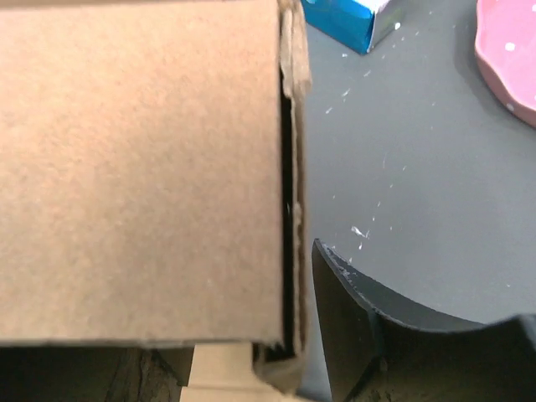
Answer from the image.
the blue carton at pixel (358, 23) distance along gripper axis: 20.7 cm.
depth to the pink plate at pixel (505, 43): 26.0 cm.
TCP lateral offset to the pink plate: 19.5 cm right.
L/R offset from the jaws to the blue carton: 7.9 cm right.
